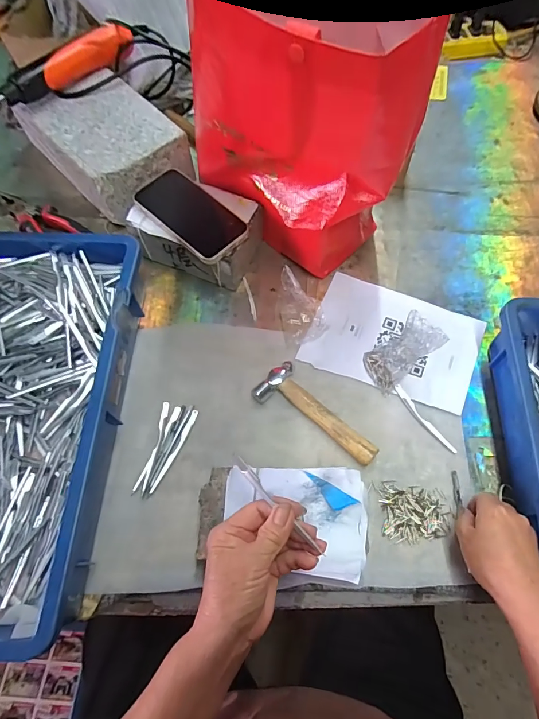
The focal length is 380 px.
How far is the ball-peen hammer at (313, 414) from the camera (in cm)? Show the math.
Opposite edges: (270, 370), (365, 466)
Actual size across the line of sight ≈ 15.8 cm
Size in pixels = √((365 - 270)² + (466 - 370)²) = 135 px
Distance = focal length × actual size / size in pixels = 380 × 15.8 / 135 = 44.5 cm
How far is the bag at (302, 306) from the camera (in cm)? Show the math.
Opposite edges: (286, 264), (309, 341)
Actual size across the line of sight ≈ 10.3 cm
Size in pixels = √((309 - 286)² + (341 - 264)²) = 80 px
Distance = focal length × actual size / size in pixels = 380 × 10.3 / 80 = 48.9 cm
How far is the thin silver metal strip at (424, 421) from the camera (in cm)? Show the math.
Opposite edges: (394, 387), (453, 454)
Actual size across the line of sight ≈ 10.7 cm
Size in pixels = √((453 - 394)² + (454 - 387)²) = 89 px
Distance = focal length × actual size / size in pixels = 380 × 10.7 / 89 = 45.7 cm
